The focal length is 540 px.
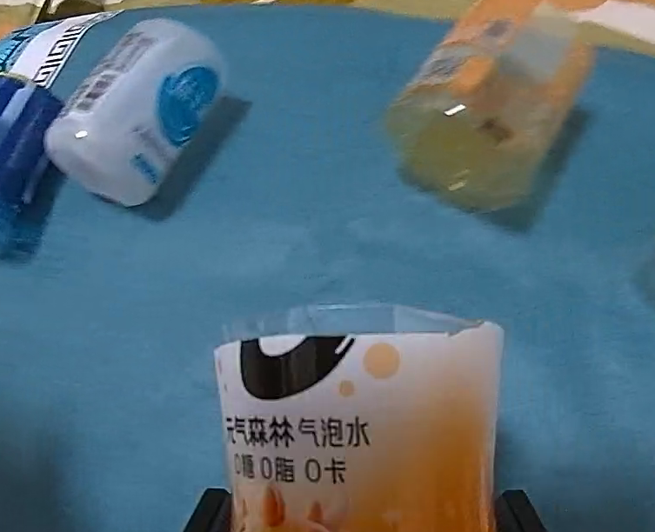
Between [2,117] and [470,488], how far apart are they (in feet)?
0.887

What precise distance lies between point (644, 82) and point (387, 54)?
0.132 metres

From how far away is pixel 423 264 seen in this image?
0.209 m

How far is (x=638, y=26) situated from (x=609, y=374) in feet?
1.597

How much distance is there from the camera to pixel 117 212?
0.252 meters

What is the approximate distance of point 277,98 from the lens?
0.260 meters

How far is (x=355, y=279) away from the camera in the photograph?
211 millimetres

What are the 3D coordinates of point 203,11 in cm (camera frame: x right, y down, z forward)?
(-7.9, -16.6, 31.1)

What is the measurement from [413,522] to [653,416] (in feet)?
0.461

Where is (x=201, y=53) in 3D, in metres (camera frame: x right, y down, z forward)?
(-0.057, -0.098, 0.225)

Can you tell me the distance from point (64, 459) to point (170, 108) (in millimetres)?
159

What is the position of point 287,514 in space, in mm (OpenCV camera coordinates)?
(-7, 40, 81)

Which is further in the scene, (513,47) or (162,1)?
(162,1)

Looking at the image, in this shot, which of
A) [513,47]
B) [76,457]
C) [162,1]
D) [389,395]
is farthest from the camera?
[162,1]

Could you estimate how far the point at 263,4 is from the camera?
0.999ft

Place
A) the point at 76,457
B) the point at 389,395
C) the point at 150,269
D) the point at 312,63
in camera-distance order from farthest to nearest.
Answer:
the point at 312,63 → the point at 150,269 → the point at 76,457 → the point at 389,395

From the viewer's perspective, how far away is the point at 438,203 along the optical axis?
0.218 m

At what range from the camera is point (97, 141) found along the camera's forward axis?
20.6 cm

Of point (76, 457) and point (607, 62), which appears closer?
point (76, 457)

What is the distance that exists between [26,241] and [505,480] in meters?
0.260

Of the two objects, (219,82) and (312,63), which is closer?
(219,82)

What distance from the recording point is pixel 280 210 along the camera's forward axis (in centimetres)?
23.2

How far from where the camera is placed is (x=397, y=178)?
0.227 metres
